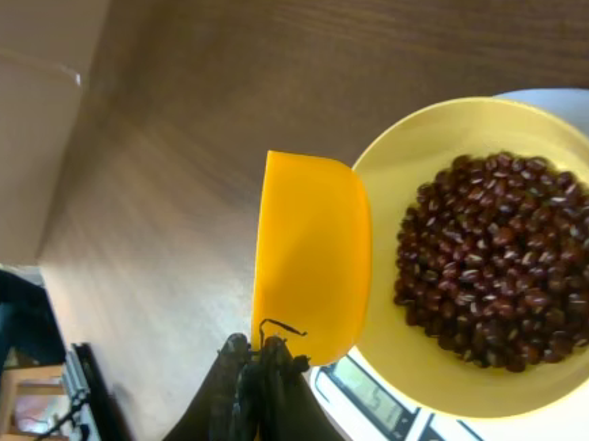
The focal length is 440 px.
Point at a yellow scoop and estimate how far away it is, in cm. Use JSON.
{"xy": [311, 291], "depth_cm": 10.6}
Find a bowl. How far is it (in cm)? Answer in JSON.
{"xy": [477, 126], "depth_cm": 18.1}
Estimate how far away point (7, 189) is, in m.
0.829
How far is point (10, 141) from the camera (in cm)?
79.9
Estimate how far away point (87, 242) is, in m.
0.699
